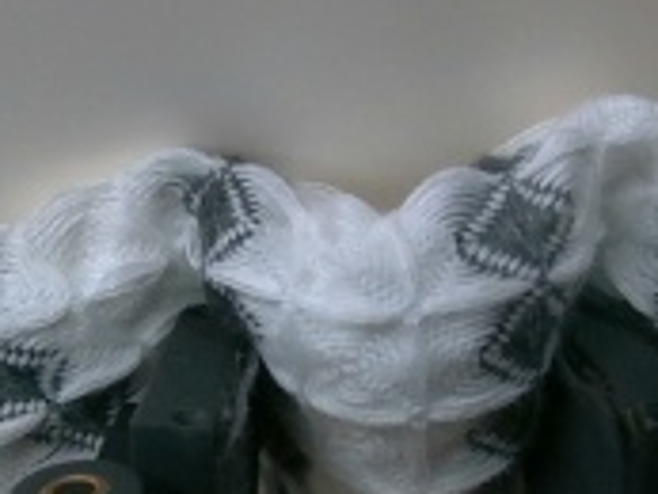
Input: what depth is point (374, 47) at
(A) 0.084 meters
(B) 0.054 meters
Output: (A) 0.084 meters
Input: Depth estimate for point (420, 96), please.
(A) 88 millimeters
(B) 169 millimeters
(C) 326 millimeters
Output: (A) 88 millimeters
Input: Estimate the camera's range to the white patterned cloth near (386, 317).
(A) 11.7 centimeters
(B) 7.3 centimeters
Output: (B) 7.3 centimeters
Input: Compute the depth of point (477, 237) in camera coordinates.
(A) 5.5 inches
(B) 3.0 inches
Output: (B) 3.0 inches
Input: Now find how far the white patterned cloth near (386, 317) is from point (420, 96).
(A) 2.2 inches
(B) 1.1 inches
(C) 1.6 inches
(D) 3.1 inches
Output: (B) 1.1 inches
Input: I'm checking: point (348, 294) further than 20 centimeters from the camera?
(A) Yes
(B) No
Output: (B) No
